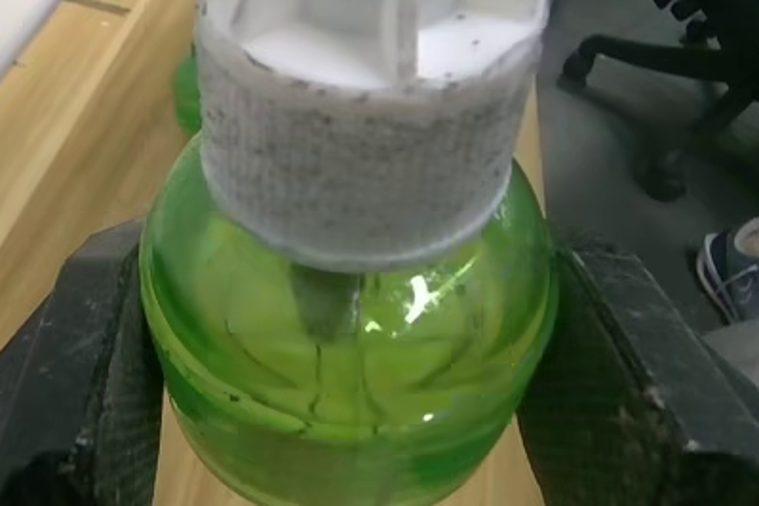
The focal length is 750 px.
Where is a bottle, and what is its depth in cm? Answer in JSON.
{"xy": [345, 369], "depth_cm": 6.3}
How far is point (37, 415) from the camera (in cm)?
6.0
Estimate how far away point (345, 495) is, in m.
0.072
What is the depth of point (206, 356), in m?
0.067
